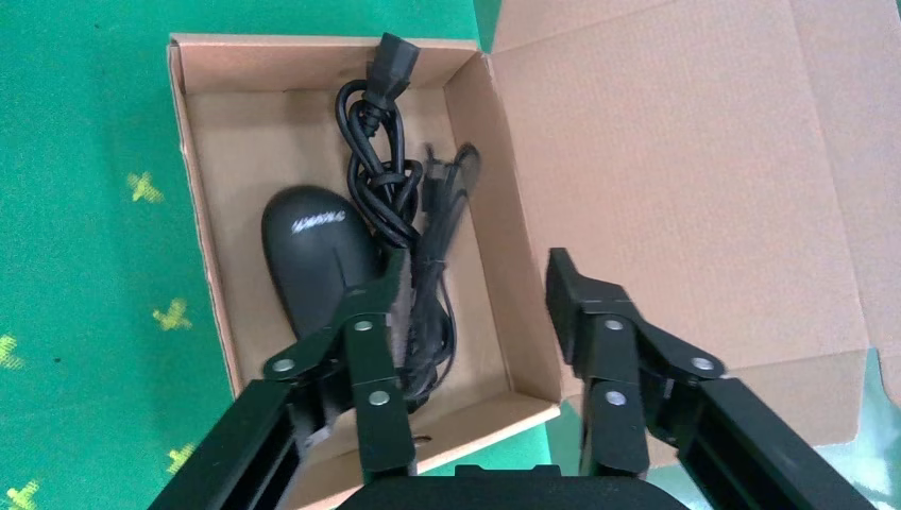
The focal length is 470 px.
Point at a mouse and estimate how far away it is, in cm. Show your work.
Location: (313, 251)
Edges: (269, 273), (369, 231)
Apparent size = √((369 − 269)² + (273 − 231)²) = 108 px
Actual size ≈ 6.2 cm
Depth = focal length × actual size ÷ apparent size = 470 × 6.2 ÷ 108 = 27.0 cm
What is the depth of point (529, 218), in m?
0.314
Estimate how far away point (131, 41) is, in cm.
26.6
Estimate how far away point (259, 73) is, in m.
0.270
